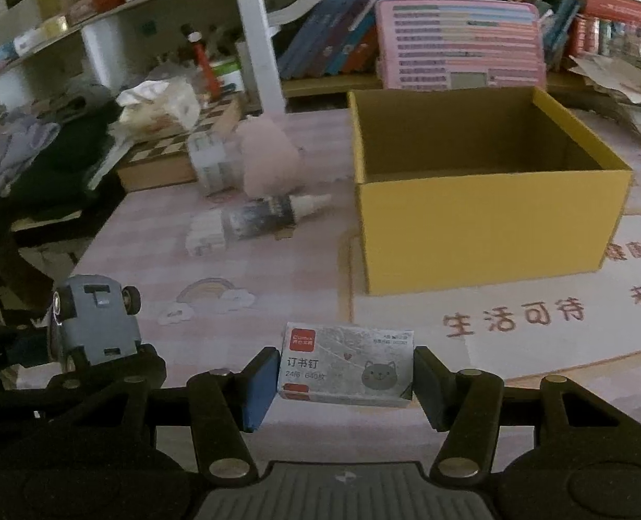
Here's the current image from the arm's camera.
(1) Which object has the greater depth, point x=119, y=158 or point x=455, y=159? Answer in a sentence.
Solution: Point x=119, y=158 is deeper.
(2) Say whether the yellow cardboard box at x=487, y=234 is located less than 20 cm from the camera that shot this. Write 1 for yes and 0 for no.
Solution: 0
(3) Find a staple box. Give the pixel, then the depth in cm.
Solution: x=347, y=364, 13.4 cm
